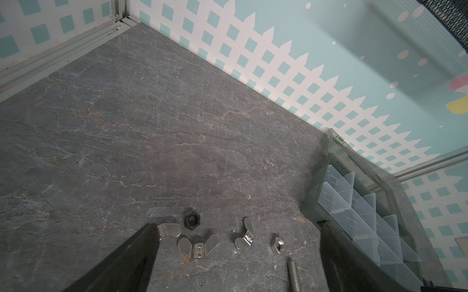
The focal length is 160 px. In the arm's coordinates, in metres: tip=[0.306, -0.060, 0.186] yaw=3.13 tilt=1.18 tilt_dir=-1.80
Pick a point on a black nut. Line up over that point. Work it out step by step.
Black nut: at (192, 219)
Spot straight below the gripper: (174, 259)
Error right in the picture ≈ 0.015 m
Error up in the picture ≈ 0.047 m
Picture right, in the arm's axes = (cos(yaw), sin(yaw)) = (cos(3.13), sin(3.13)) = (-1.000, 0.012)
Picture up, in the arm's axes = (-sin(yaw), cos(yaw)) = (-0.012, -1.000)
Move = error right × picture right + error up × picture up = 0.015 × (-1.000, 0.012) + 0.047 × (-0.012, -1.000) = (-0.016, -0.047) m
Target = tip + move = (0.306, -0.060) + (-0.016, -0.047) = (0.290, -0.107) m
Length of the move = √((-0.016)² + (-0.047)²) = 0.050 m
Lined up already (within 0.02 m)? 0.050 ≥ 0.02, so no
